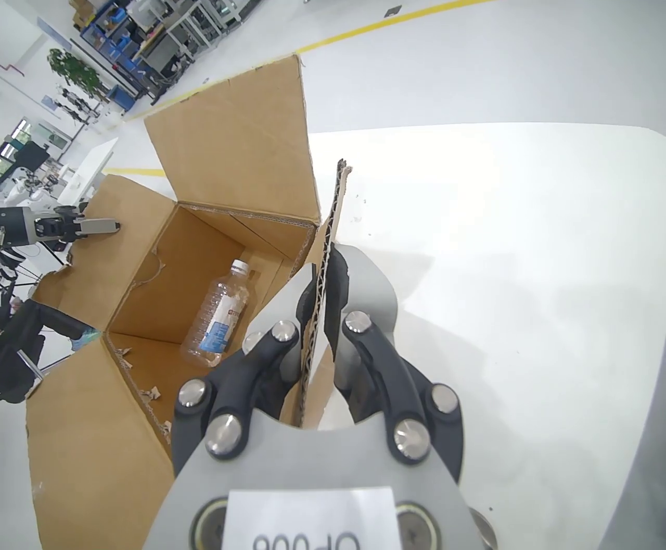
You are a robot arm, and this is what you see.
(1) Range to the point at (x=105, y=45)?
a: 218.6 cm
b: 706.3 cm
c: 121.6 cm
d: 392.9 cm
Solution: d
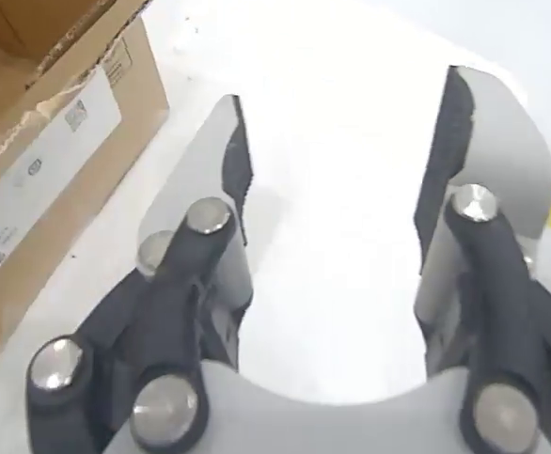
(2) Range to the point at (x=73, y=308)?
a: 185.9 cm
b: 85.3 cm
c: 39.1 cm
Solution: c
